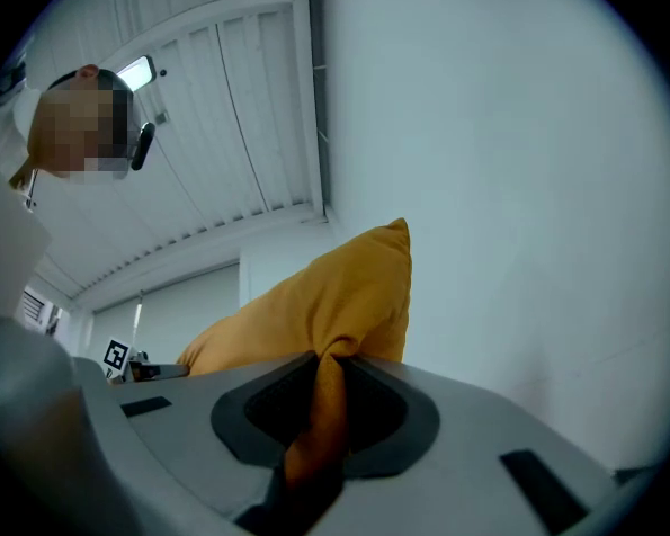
**what depth is the point at (294, 197) at**
Roughly 1.79 metres.

**what depth is the point at (453, 331) at**
Roughly 0.52 metres.

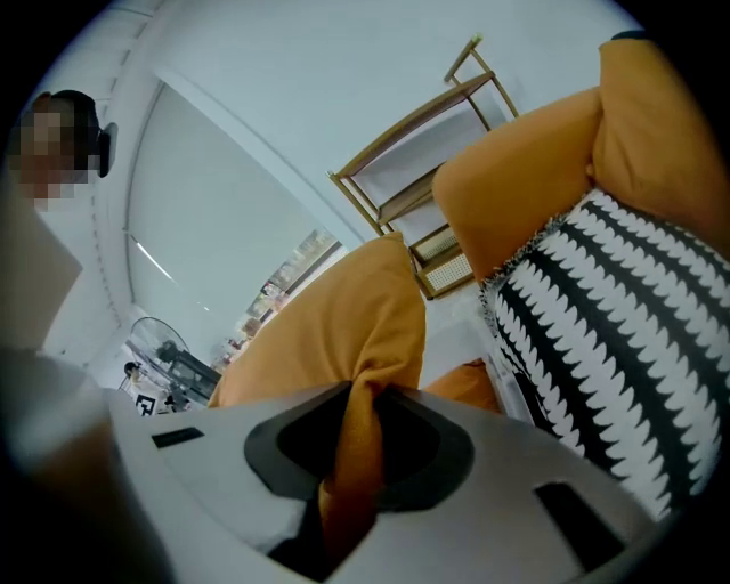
**what depth is the point at (222, 176) at**
Roughly 0.81 metres.

**what depth is the point at (225, 241) at**
Roughly 1.08 metres.

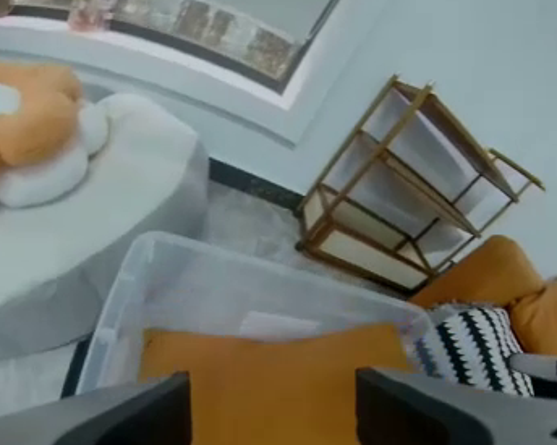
**what depth is the point at (488, 180) at**
Roughly 0.94 metres.

**what depth is the point at (429, 161) at**
Roughly 1.02 metres.

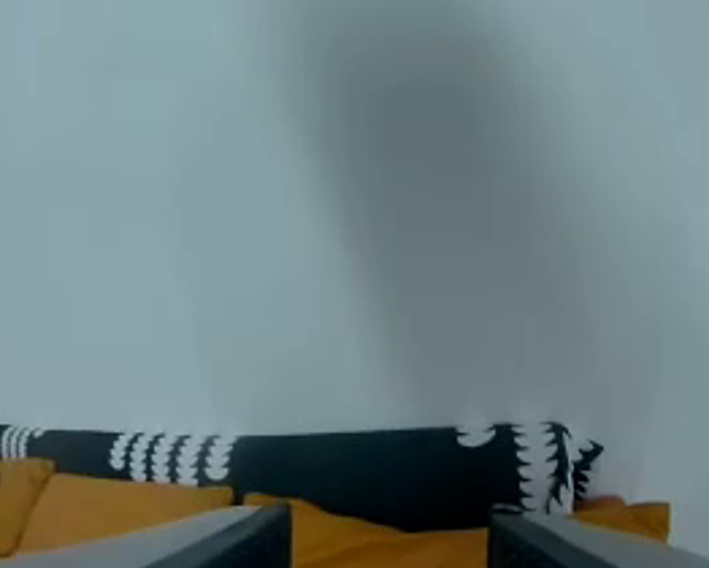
**what depth is the point at (629, 123) at**
Roughly 0.33 metres.

**what depth is the point at (207, 363) at**
Roughly 0.59 metres.

